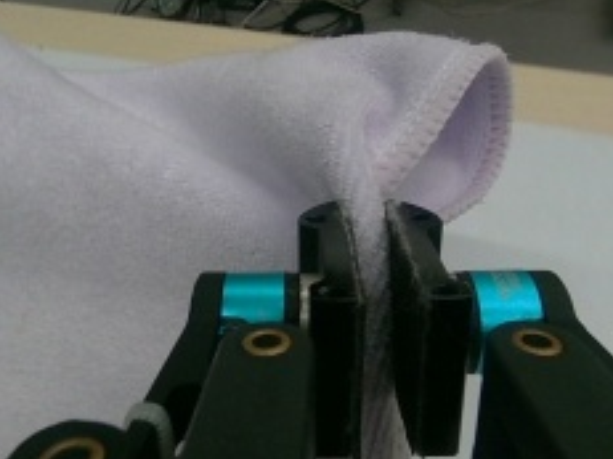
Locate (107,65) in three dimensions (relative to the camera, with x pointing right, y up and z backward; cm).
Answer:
(-12.2, 10.1, -35.3)

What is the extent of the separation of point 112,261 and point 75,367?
0.035 metres

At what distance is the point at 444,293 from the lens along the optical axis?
77 mm

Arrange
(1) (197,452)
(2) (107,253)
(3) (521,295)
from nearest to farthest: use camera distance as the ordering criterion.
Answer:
(1) (197,452) < (3) (521,295) < (2) (107,253)

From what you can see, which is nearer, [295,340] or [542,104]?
[295,340]

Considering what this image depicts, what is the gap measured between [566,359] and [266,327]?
0.035 m

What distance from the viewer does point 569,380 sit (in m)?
0.062

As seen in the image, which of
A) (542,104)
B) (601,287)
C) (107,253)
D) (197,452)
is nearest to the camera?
(197,452)

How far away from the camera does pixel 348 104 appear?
126 mm

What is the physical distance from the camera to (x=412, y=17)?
4.984ft

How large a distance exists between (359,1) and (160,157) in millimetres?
1569

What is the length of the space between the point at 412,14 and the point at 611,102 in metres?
1.315

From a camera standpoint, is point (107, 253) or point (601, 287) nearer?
point (107, 253)

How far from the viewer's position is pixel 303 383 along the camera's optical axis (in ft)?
0.205

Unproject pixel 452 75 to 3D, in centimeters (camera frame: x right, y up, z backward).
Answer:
(3.2, 3.4, -12.6)

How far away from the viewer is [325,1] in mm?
1601

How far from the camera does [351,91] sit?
0.432ft

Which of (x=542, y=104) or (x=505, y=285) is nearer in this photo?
(x=505, y=285)

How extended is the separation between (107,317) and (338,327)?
10.9cm

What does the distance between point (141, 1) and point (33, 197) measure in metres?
1.699

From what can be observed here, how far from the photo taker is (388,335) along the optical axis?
0.092 metres

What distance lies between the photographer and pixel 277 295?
8.2cm

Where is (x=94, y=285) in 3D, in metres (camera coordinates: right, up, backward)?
(-0.062, -0.016, -0.167)
